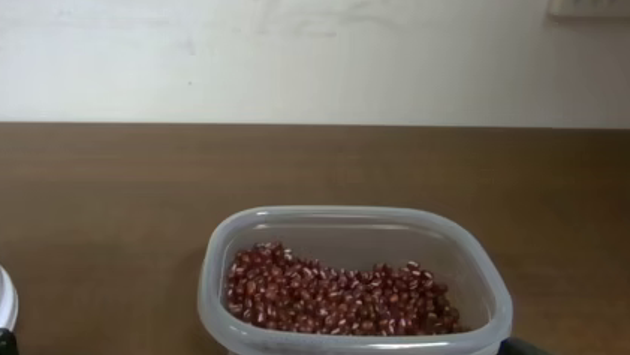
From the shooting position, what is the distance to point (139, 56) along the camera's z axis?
0.57 meters

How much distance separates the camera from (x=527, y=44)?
2.006ft

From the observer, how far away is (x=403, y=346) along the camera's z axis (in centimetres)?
22.7

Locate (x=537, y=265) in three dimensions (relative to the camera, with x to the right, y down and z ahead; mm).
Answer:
(176, 71, 408)

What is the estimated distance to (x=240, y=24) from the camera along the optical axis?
0.57 metres

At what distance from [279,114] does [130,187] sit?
0.744 ft

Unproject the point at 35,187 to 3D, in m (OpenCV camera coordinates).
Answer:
(-0.279, 0.010, 0.454)

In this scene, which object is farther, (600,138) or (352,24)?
(600,138)

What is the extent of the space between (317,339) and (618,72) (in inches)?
23.35

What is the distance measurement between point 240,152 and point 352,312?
305 millimetres

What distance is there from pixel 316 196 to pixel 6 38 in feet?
1.37

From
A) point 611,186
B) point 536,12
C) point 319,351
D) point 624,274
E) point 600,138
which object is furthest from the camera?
point 600,138

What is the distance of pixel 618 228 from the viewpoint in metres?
0.47

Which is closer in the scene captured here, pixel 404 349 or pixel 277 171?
pixel 404 349

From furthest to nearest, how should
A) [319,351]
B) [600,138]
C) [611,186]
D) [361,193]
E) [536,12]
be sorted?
[600,138] > [536,12] > [611,186] > [361,193] > [319,351]

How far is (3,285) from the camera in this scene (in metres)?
0.30

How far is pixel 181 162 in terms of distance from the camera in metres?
0.52

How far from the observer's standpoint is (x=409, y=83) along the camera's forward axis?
0.62m

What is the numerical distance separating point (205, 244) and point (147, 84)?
281 mm

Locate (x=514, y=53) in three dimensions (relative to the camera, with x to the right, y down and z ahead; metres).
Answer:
(0.238, -0.150, 0.616)

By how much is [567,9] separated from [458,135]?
0.18 m

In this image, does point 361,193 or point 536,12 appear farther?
point 536,12

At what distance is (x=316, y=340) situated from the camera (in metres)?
0.23
